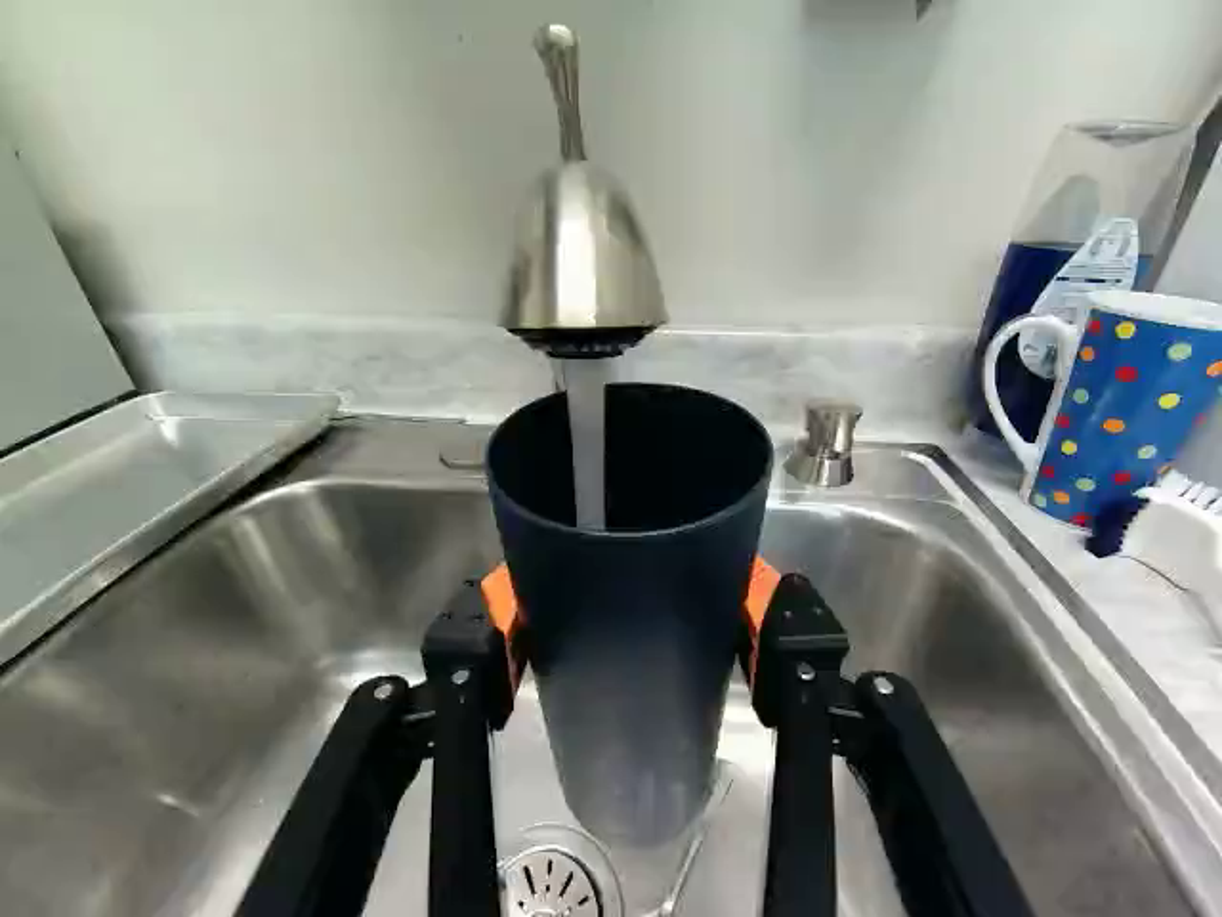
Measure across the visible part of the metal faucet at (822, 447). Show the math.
Actual size ≈ 6.3 cm
Endpoints: (817, 483), (829, 400)
Size in pixels = √((829 − 817)² + (483 − 400)²) = 84 px
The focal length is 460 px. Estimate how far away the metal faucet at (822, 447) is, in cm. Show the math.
Distance from the camera = focal length × actual size / size in pixels = 460 × 6.3 / 84 = 34.5 cm
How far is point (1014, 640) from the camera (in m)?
0.241
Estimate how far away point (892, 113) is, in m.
0.328
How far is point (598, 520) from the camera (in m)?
0.148
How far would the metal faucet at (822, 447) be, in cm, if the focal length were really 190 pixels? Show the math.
Distance from the camera = focal length × actual size / size in pixels = 190 × 6.3 / 84 = 14.2 cm
